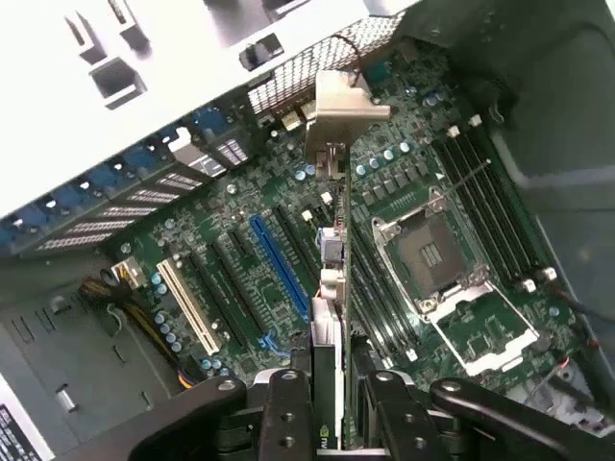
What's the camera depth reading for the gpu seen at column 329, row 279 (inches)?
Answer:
6.0 in.
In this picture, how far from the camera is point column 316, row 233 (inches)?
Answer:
Around 12.4 in.
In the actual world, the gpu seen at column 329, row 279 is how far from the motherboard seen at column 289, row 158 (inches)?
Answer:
About 7.2 in, straight-line.
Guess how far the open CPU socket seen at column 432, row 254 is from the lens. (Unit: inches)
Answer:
Estimated at 12.7 in.
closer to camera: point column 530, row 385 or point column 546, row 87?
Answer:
The closer one is point column 546, row 87.
